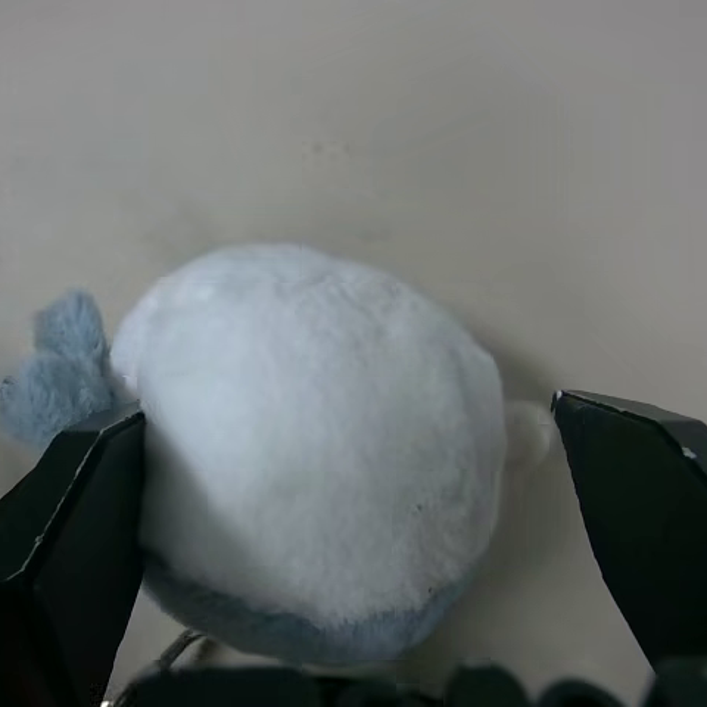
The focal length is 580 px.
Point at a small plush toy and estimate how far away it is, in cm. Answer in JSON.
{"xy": [302, 458], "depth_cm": 7.9}
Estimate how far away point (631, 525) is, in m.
0.08
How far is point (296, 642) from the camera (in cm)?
8.1
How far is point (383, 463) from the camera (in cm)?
8.0
